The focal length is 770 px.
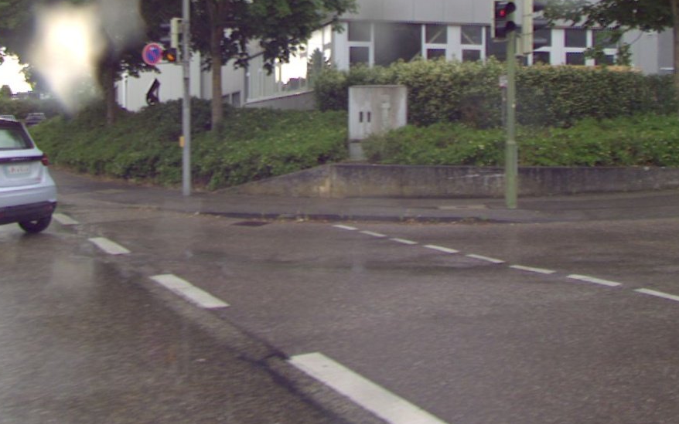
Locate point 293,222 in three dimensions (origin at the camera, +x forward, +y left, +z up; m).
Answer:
(11.20, 0.68, -0.14)

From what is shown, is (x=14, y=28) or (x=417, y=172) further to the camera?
(x=14, y=28)

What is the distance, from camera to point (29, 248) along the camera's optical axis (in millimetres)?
8898

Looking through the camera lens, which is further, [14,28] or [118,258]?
[14,28]

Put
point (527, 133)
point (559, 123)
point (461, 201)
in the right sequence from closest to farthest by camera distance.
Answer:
point (461, 201), point (527, 133), point (559, 123)

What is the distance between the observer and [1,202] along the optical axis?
8.99 metres

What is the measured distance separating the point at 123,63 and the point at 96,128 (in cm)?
304

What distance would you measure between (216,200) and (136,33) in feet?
36.4

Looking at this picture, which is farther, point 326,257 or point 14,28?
point 14,28

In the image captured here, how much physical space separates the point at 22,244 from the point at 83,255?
1209mm

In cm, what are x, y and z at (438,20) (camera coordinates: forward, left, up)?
(2375, -299, 568)

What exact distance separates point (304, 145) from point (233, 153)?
1785 millimetres

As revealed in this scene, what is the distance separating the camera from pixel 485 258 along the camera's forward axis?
8.32 metres

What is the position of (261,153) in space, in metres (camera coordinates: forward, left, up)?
(15.06, 1.56, 1.12)

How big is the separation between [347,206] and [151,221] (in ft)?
12.0

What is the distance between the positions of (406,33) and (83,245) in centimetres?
1991

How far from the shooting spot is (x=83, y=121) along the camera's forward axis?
2690cm

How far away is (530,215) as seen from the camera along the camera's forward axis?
1111 centimetres

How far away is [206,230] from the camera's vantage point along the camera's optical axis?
1059 cm

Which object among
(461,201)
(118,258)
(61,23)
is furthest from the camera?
(61,23)

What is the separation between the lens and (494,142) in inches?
517

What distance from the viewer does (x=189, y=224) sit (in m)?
11.2

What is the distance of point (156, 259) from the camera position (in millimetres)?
8354
